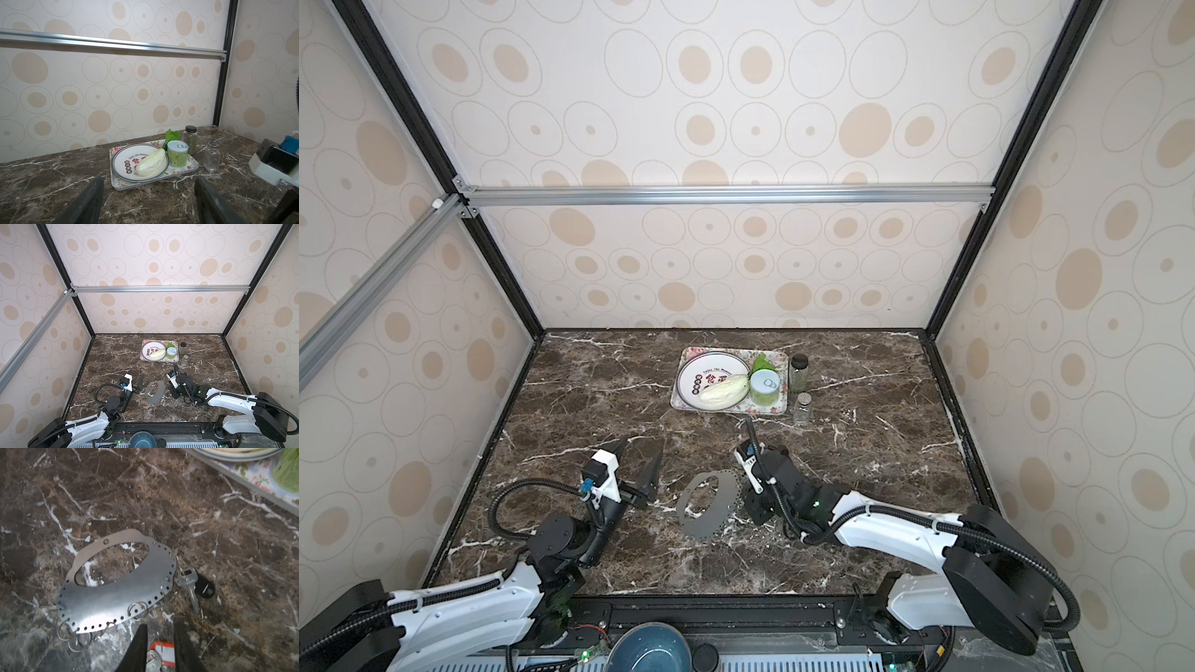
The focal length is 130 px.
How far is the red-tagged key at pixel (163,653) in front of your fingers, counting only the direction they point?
roughly 22 mm
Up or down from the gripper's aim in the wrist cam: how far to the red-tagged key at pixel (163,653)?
70 mm down
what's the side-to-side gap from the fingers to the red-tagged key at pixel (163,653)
4 mm to the right
